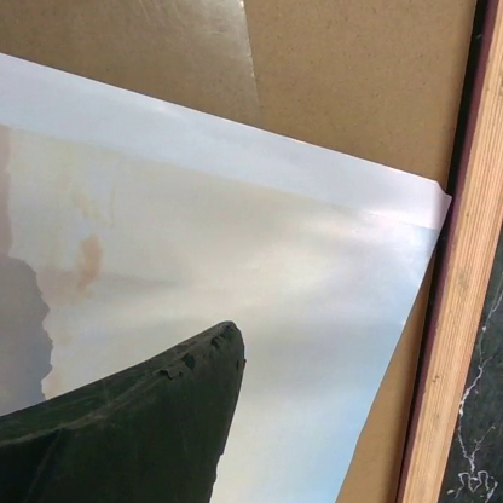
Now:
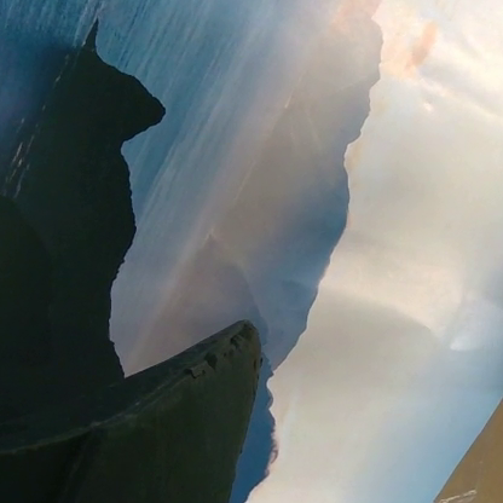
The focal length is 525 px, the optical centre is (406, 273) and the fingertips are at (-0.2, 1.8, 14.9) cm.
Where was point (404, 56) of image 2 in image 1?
[70, 278]
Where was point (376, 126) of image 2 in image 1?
[68, 353]
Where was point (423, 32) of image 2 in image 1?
[83, 247]
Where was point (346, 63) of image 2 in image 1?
out of view
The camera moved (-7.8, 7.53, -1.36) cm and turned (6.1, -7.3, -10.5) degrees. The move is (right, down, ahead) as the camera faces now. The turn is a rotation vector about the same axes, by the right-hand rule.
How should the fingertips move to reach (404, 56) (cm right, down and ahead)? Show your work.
Match in image 1: (70, 278)
Lens distortion: small
Corrected for the turn = (70, 278) rotated by (-6.1, 7.3, 10.5) degrees = (157, 280)
Shift in x = 157 - 404 = -247 px
Pixels from centre = 157 - 406 = -249 px
Depth = (focal length * move right - pixels from centre * move ahead) / shift = (525 * (-7.8) - (-249) * (-1.36)) / (-247) = (-4095 - 338.64) / (-247) = -4433.64 / (-247) = 17.9 cm
Right of the camera = (x - centre x) * depth / focal length = (404 - 406) * 17.9 / 525 = -0.1 cm
Down from the camera = (y - centre y) * depth / focal length = (56 - 273) * 17.9 / 525 = -7.4 cm
Offset = (right, down, depth) - fingertips = (-0.1, -7.4, 17.9) - (-0.2, 1.8, 14.9) = (0.1, -9.2, 3.0) cm
Between the fingers? no
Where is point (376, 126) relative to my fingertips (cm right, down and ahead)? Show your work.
Match in image 1: (68, 353)
Lens distortion: small
Corrected for the turn = (68, 353) rotated by (-6.1, 7.3, 10.5) degrees = (138, 349)
Shift in x = 138 - 376 = -238 px
Pixels from centre = 138 - 406 = -268 px
Depth = (focal length * move right - pixels from centre * move ahead) / shift = (525 * (-7.8) - (-268) * (-1.36)) / (-238) = (-4095 - 364.48) / (-238) = -4459.48 / (-238) = 18.7 cm
Right of the camera = (x - centre x) * depth / focal length = (376 - 406) * 18.7 / 525 = -1.1 cm
Down from the camera = (y - centre y) * depth / focal length = (126 - 273) * 18.7 / 525 = -5.2 cm
Offset = (right, down, depth) - fingertips = (-1.1, -5.2, 18.7) - (-0.2, 1.8, 14.9) = (-0.9, -7.0, 3.8) cm
Between the fingers? no
